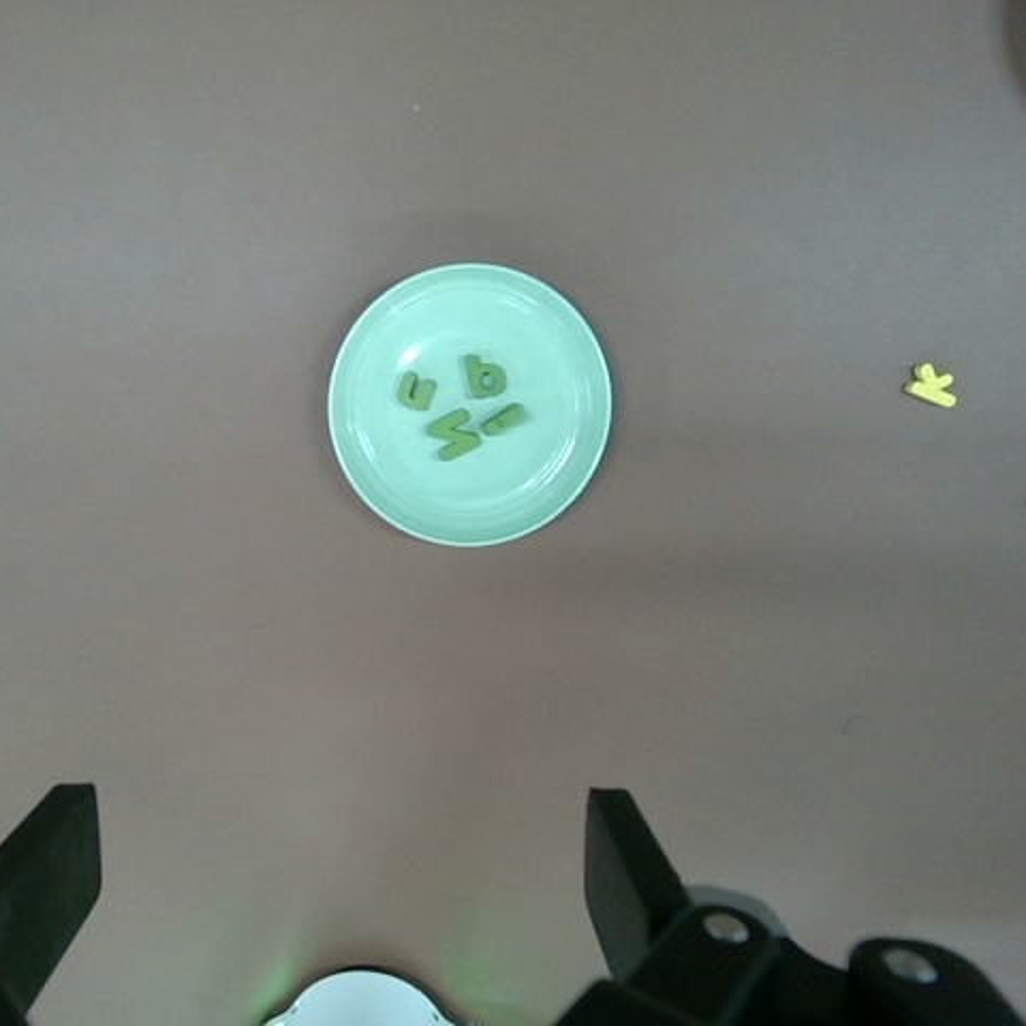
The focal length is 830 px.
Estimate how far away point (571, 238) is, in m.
0.583
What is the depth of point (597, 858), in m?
0.143
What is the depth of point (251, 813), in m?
0.700
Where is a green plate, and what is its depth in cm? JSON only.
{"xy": [469, 383], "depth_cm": 60.4}
